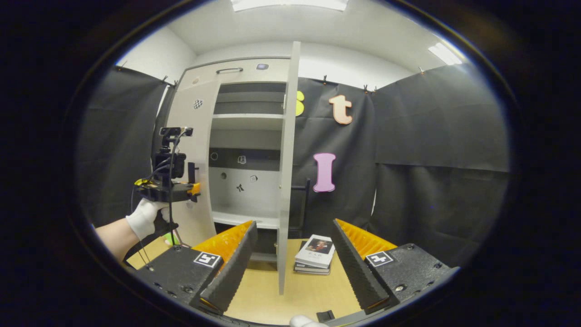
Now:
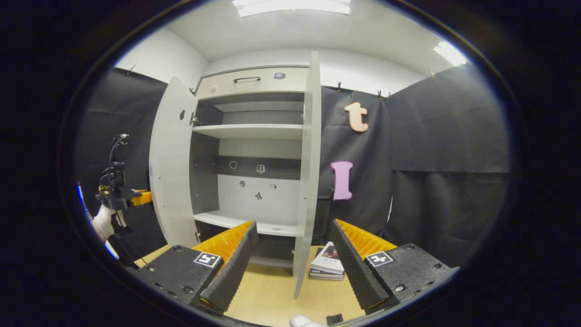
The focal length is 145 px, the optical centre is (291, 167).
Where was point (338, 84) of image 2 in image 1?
[324, 77]
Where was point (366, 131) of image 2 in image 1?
[350, 124]
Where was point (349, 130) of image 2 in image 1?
[332, 122]
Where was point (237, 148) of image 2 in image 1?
[218, 139]
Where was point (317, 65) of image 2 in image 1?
[297, 55]
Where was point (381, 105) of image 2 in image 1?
[366, 98]
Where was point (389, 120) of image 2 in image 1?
[374, 114]
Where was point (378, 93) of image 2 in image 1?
[364, 87]
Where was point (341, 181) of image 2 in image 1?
[323, 173]
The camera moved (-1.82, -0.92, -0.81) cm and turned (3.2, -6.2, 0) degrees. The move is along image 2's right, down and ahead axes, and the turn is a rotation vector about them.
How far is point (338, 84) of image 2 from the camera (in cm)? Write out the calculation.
In image 1: (324, 77)
Lens distortion: too large to triangulate
Depth by eye ~ 104.7 cm
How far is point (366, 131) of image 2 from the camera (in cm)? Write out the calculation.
In image 1: (350, 124)
Lens distortion: too large to triangulate
Depth by eye ~ 99.2 cm
